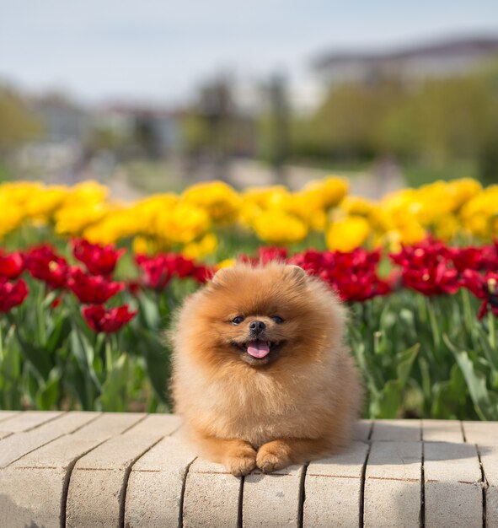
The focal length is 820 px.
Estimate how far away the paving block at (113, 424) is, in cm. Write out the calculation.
Endpoints: (80, 438), (140, 413)
True span ≈ 27.5 cm
Span in the image = √((140 − 80)² + (438 − 413)²) = 65 px
Depth = focal length × true span ÷ span in the image = 820 × 27.5 ÷ 65 = 346.9 cm
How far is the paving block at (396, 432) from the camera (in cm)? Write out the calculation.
Endpoints: (372, 430), (421, 431)
True span ≈ 20.1 cm
Span in the image = √((421 − 372)² + (431 − 430)²) = 49 px
Depth = focal length × true span ÷ span in the image = 820 × 20.1 ÷ 49 = 336.4 cm
